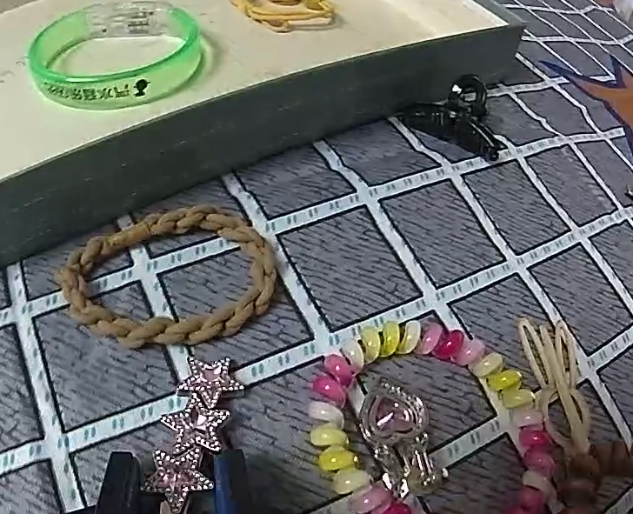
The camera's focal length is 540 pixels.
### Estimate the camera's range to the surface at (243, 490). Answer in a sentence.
The camera sees the surface at (243, 490) at a depth of 9.7 cm.

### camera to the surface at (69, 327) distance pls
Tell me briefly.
The depth of the surface at (69, 327) is 13.8 cm.

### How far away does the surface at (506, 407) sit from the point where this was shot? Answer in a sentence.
Looking through the camera, the surface at (506, 407) is about 14.5 cm away.

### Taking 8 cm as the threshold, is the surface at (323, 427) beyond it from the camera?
Yes.

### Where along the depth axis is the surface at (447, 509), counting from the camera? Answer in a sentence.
As far as I can tell, the surface at (447, 509) is 12.4 cm from the camera.

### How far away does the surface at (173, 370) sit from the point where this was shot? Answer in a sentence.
Along the camera's viewing axis, the surface at (173, 370) is 13.6 cm out.

